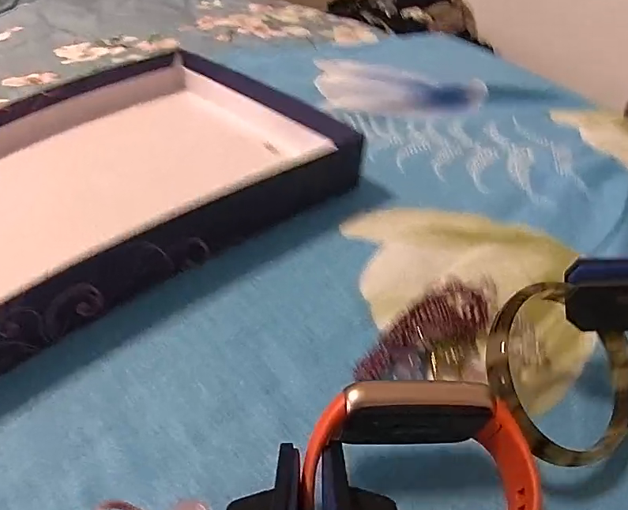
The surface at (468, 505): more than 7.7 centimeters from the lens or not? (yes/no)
yes

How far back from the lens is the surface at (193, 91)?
34 centimeters

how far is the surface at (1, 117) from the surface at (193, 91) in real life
14 centimeters

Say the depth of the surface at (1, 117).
26 centimeters

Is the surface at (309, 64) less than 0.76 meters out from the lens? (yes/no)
yes

